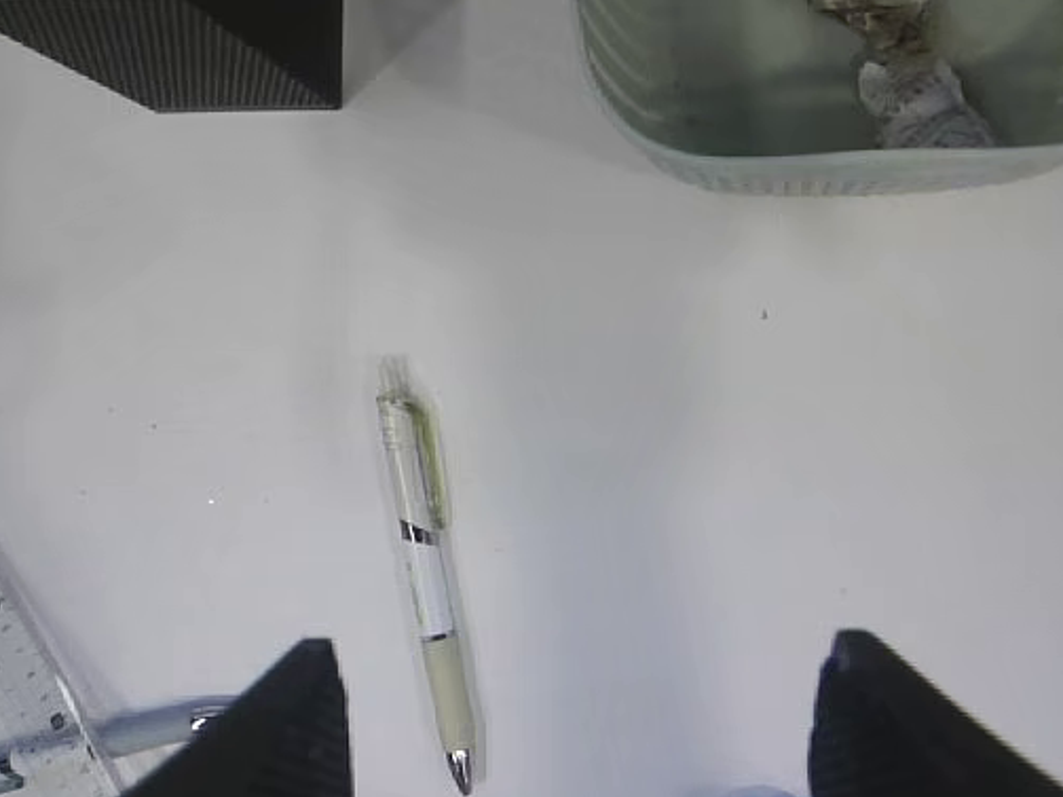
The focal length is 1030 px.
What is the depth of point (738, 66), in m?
0.34
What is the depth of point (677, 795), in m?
0.35
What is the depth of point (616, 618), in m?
0.35
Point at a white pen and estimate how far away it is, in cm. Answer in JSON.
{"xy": [406, 434], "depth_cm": 35.2}
